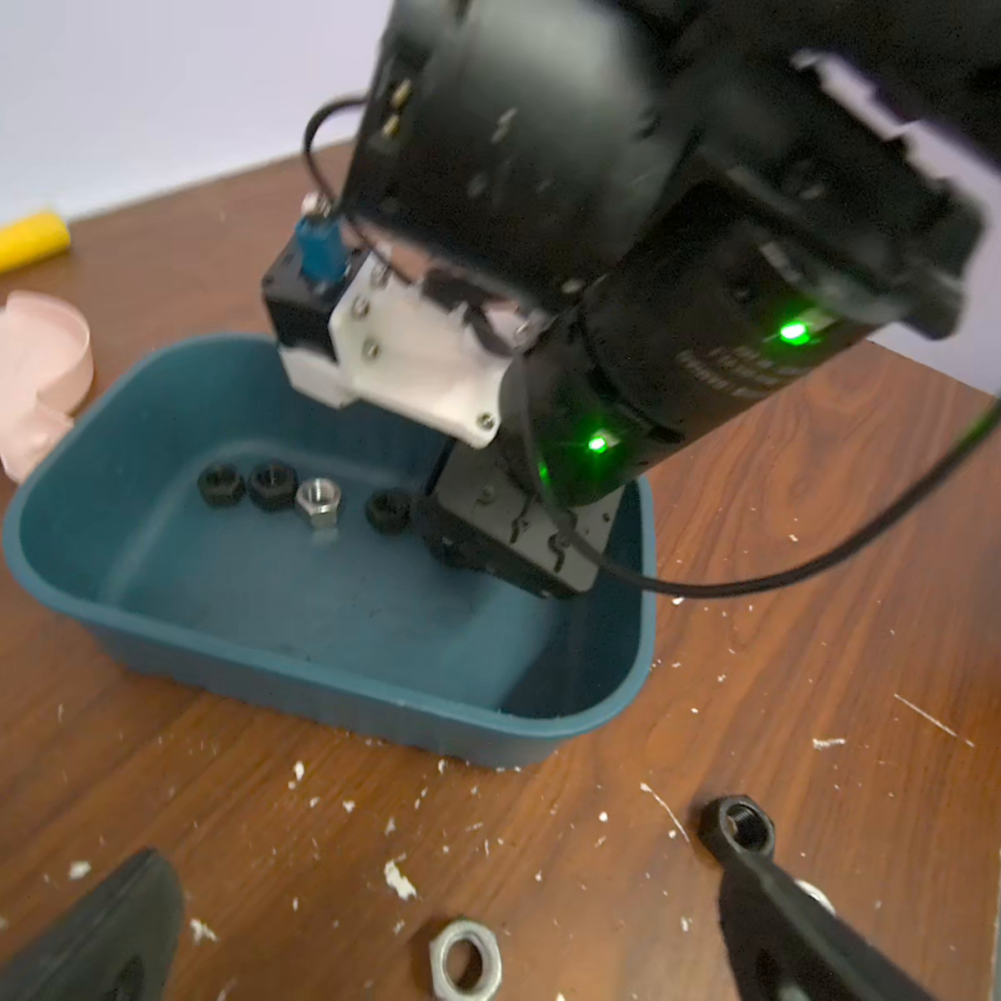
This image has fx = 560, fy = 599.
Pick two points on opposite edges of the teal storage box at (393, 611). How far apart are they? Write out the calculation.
Actual size ≈ 23.6 cm
Edges: (71, 431), (597, 726)
Size in the image = √((597 - 71)² + (726 - 431)²) = 603 px
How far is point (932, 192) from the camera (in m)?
0.110
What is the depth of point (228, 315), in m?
0.412
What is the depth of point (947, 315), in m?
0.121
